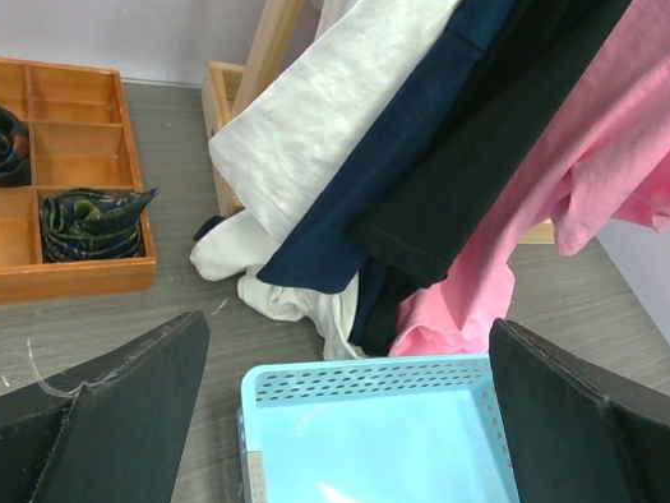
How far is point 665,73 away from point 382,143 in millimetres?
205

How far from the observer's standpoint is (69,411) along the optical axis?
78 millimetres

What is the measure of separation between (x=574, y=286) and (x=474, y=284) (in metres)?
0.336

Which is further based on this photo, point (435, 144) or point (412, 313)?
point (412, 313)

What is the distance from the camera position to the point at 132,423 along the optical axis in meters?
0.099

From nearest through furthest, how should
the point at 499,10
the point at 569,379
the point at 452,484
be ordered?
the point at 569,379 < the point at 499,10 < the point at 452,484

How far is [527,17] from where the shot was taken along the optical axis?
8.91 inches

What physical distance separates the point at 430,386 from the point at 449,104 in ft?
1.141

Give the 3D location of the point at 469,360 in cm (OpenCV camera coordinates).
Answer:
(13.2, 10.8, 48.3)

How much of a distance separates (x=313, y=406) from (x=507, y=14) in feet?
1.222

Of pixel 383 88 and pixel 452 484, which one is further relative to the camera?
pixel 452 484

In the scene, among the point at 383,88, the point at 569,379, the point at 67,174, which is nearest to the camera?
the point at 569,379

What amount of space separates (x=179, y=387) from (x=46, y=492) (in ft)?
0.176

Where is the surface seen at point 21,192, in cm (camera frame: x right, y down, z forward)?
(-27.3, -5.1, 44.5)

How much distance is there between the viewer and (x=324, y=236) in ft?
1.000

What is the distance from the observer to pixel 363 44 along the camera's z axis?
9.40 inches

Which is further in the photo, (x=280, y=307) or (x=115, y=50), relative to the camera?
(x=115, y=50)

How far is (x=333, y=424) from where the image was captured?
474 millimetres

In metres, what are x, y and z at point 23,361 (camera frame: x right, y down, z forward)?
(-0.253, 0.090, 0.409)

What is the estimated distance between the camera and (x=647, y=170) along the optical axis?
1.128 ft

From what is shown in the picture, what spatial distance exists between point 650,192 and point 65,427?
1.354 feet

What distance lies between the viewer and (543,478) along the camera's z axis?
4.09 inches

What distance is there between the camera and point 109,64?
0.619 m
